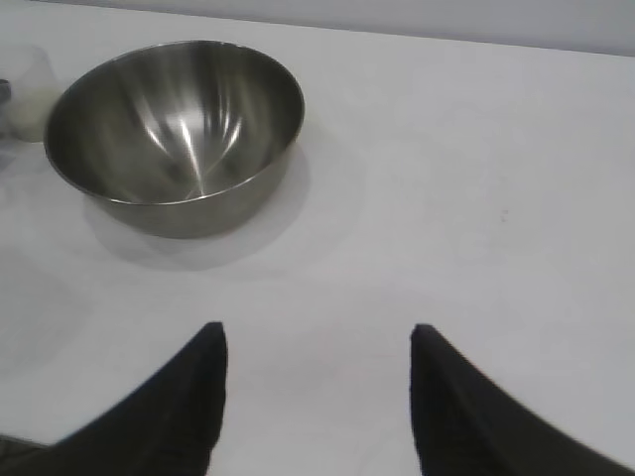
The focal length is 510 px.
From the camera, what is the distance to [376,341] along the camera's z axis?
361 millimetres

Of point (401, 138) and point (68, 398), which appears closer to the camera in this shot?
point (68, 398)

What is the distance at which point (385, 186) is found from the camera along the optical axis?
466 mm

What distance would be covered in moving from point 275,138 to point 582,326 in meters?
0.295

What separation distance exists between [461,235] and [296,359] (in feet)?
0.573

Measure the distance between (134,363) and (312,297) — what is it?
13.2 centimetres

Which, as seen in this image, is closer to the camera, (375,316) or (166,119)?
(375,316)

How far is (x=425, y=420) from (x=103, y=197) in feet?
1.011

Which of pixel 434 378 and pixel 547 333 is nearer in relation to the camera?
pixel 434 378

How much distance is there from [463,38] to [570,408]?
51.3 cm

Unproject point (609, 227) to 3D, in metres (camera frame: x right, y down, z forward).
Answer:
(0.241, 0.000, 0.429)

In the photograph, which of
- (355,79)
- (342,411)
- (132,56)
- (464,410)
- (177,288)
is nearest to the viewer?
(464,410)

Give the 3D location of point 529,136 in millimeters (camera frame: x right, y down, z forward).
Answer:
(208, -90, 510)

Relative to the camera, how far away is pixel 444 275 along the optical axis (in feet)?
1.308

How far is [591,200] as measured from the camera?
17.73 inches

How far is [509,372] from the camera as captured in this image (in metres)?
0.345

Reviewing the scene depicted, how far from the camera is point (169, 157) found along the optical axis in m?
0.485

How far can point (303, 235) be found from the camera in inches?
16.86

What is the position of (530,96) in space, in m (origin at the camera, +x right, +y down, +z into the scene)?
(0.227, -0.141, 0.555)

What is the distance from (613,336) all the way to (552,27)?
0.438 metres

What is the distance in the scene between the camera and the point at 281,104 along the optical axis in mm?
465

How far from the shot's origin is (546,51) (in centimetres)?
61.7

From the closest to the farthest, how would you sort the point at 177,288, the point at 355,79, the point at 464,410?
the point at 464,410, the point at 177,288, the point at 355,79
